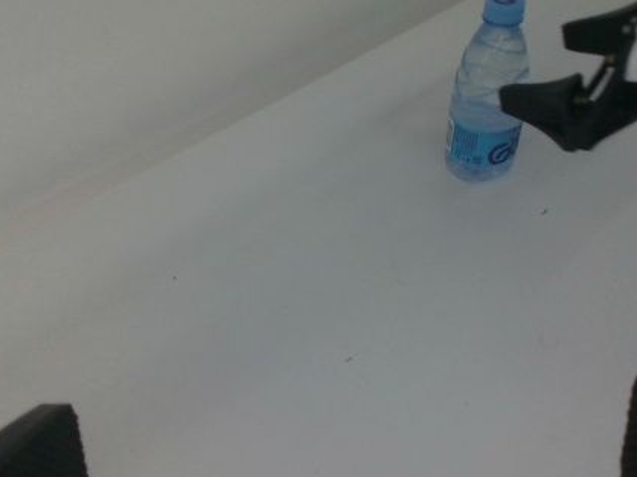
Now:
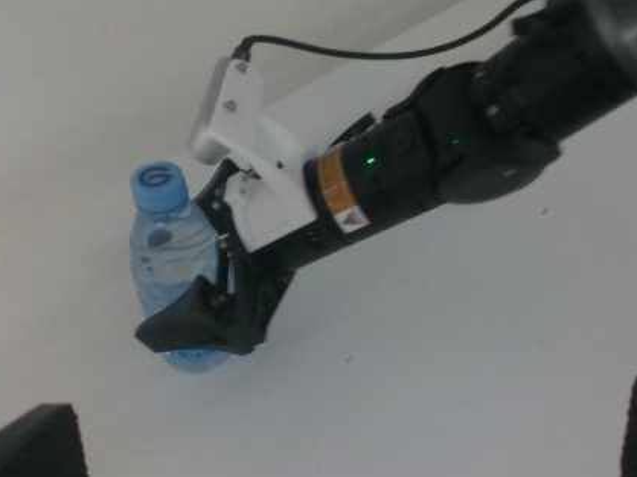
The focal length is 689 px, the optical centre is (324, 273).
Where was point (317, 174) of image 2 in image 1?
moved
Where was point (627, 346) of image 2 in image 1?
[627, 347]
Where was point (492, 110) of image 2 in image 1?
moved
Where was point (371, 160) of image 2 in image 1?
moved
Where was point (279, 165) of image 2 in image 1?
moved
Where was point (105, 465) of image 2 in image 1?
[106, 464]
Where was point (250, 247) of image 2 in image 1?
moved
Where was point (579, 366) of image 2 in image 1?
[580, 366]
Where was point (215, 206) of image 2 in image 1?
moved
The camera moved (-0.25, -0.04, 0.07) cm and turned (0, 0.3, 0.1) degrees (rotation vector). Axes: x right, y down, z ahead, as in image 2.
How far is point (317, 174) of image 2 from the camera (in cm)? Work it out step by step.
Match in image 1: it moved, so can't triangulate
Depth ≈ 39.8 cm
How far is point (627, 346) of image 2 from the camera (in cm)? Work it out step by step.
Match in image 1: (627, 347)
Lens distortion: small
Corrected for the turn = (627, 347) rotated by (0, -0.3, -0.1) degrees = (623, 346)
Parallax in x = 623 - 627 = -4 px, too small to triangulate
Depth ≈ 51.8 cm
